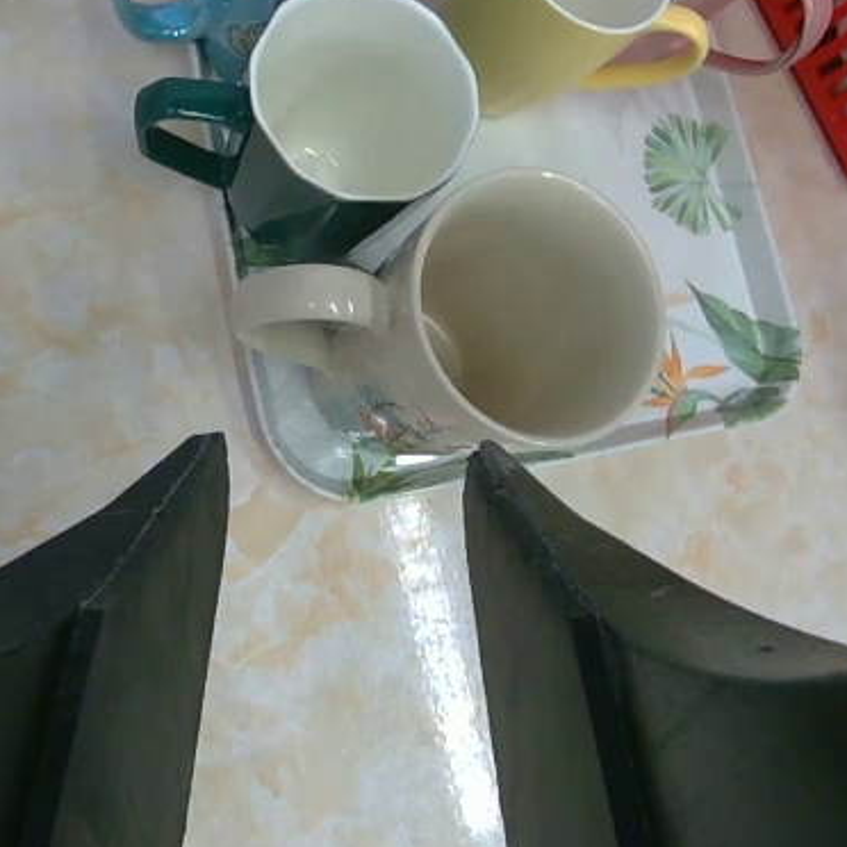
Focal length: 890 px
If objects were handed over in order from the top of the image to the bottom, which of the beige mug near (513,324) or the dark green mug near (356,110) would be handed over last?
The beige mug.
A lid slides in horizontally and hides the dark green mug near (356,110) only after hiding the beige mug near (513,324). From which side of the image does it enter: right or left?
Right.
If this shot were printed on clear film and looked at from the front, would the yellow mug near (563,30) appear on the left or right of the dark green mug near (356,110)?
Right.
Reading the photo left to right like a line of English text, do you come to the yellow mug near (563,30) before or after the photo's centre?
After.
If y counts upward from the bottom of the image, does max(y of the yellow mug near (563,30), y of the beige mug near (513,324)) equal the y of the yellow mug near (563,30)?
Yes.
